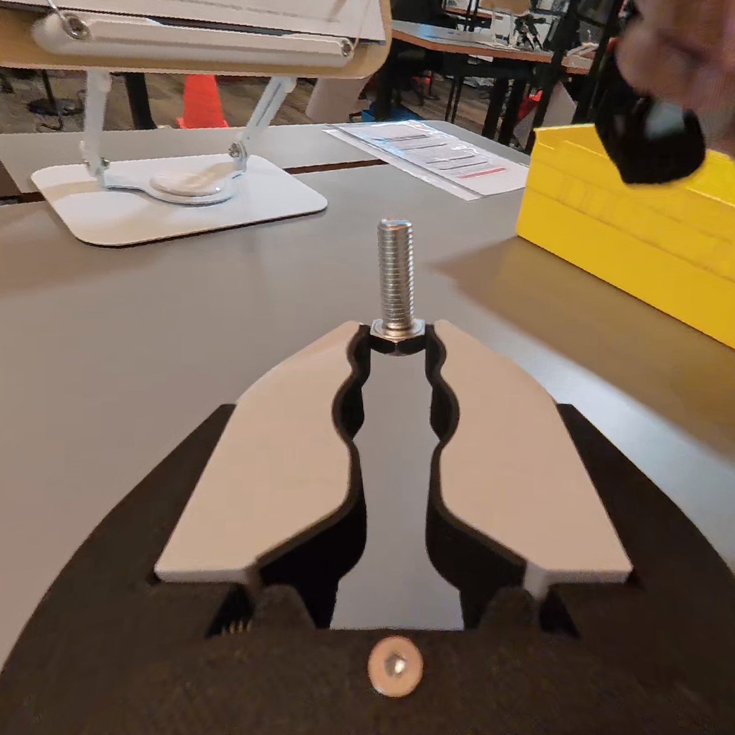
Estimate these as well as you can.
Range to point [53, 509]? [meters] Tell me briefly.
The camera sees point [53, 509] at a depth of 0.200 m.
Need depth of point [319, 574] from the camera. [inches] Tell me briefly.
The depth of point [319, 574] is 2.9 in.
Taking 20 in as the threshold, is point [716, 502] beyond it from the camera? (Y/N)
N
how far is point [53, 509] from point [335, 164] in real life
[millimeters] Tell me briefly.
As the crow flies, point [335, 164] to point [53, 509] is 499 mm.
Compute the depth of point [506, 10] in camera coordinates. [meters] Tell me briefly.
From where the picture was taken, point [506, 10] is about 2.283 m away.
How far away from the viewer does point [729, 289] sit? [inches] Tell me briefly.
The distance between the lens and point [729, 289] is 13.1 in.
